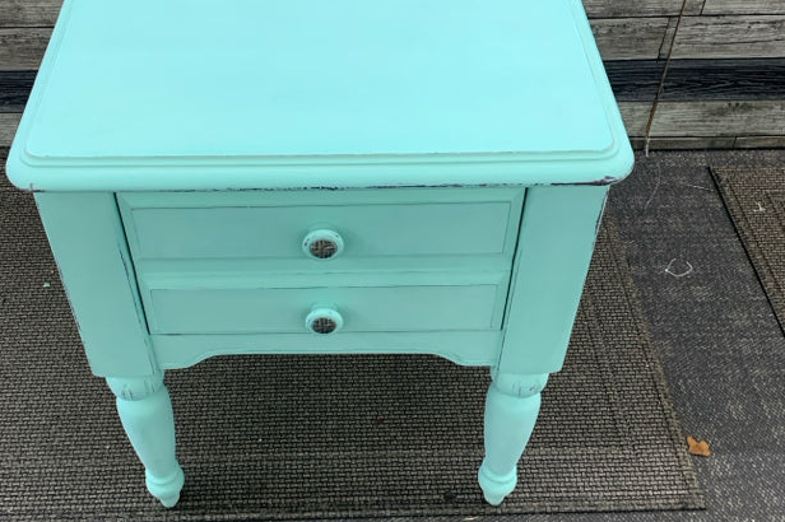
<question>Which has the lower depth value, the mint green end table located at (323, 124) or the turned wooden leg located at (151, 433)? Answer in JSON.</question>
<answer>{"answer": "mint green end table"}</answer>
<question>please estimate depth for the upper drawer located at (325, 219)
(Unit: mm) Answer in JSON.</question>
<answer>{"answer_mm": 1048}</answer>
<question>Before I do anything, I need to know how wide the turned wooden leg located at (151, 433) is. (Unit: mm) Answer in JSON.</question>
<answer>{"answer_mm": 50}</answer>
